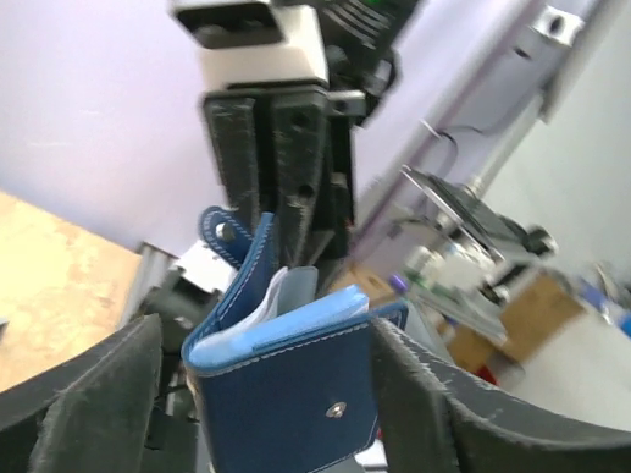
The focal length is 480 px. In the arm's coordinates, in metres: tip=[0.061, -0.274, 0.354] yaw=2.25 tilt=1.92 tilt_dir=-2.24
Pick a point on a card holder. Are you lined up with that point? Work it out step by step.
Card holder: pixel (287, 410)
Going straight down, the gripper lands at: (259, 331)
Gap right in the image ≈ 0.022 m
Gap up in the image ≈ -0.004 m
Image right, in the arm's axes = (cos(yaw), sin(yaw)) = (cos(2.25), sin(2.25)) = (-0.628, 0.778)
Image up, in the arm's axes = (-sin(yaw), cos(yaw)) = (-0.778, -0.628)
Move = gap right × image right + gap up × image up = 0.022 × (-0.628, 0.778) + (-0.004) × (-0.778, -0.628) = (-0.011, 0.020) m
Goal = tip + move = (0.061, -0.274) + (-0.011, 0.020) = (0.050, -0.254) m
Distance to move = √((-0.011)² + 0.020²) = 0.023 m
Lined up (within 0.02 m)? 0.023 ≥ 0.02, so no
